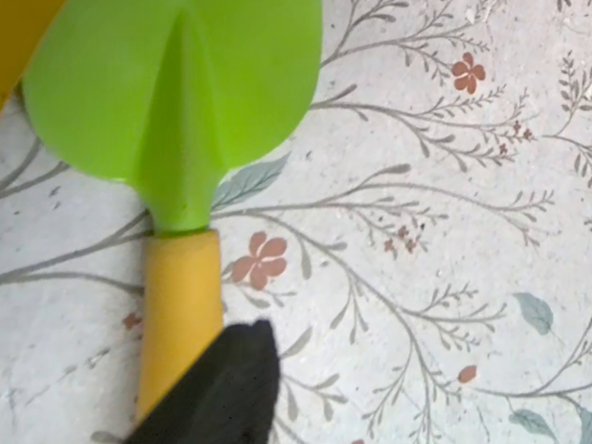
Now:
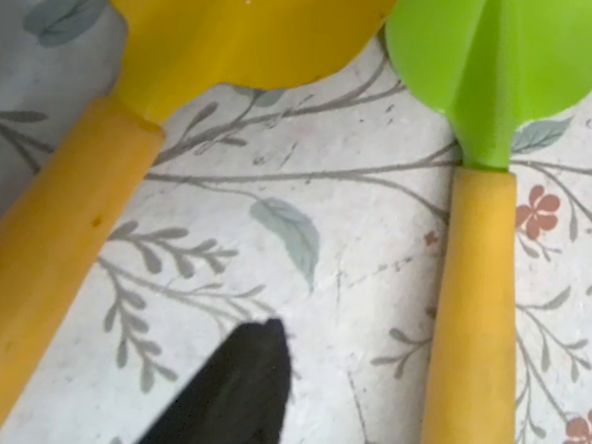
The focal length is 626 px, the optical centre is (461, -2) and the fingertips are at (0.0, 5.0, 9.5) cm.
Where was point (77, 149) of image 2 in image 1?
out of view
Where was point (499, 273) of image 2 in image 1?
[200, 341]
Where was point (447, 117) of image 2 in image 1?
[131, 186]
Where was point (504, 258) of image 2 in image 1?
[208, 323]
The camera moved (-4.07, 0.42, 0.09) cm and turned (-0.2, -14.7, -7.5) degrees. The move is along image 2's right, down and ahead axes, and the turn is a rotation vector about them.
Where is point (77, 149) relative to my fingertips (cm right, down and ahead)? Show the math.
Match in image 1: out of view, so can't triangulate
Depth ≈ 12.6 cm
Right of the camera ≈ -7.7 cm
Down from the camera ≈ 2.8 cm
Offset = (right, down, depth) − fingertips = (-7.7, 2.8, 12.6) − (0.0, 5.0, 9.5) = (-7.7, -2.2, 3.1) cm
Between the fingers? no
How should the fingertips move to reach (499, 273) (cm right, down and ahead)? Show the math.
Match in image 1: (200, 341)
Lens distortion: small
Without the rotation = (200, 341) rotated by (0.2, 14.7, 7.5) degrees = (336, 288)
Shift in x = 336 − 499 = -163 px
Pixels from centre = 336 − 461 = -125 px
Depth = (focal length × move right − pixels from centre × move ahead) / shift = (626 × (-4.07) − (-125) × 0.09) / (-163) = (-2547.82 − (-11.25)) / (-163) = -2536.57 / (-163) = 15.6 cm
Right of the camera ≈ 1.0 cm
Down from the camera ≈ 6.4 cm
Offset = (right, down, depth) − fingertips = (1.0, 6.4, 15.6) − (0.0, 5.0, 9.5) = (1.0, 1.4, 6.1) cm
Between the fingers? no
